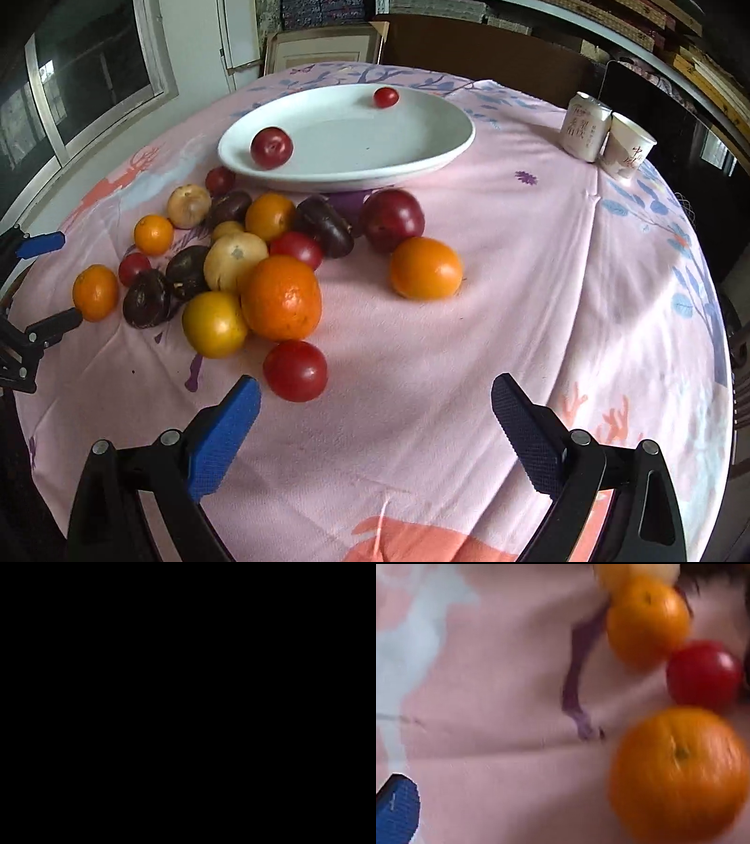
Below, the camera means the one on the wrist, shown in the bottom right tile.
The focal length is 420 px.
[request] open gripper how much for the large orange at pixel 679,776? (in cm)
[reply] 4cm.
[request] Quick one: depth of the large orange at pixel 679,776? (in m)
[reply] 0.11m.
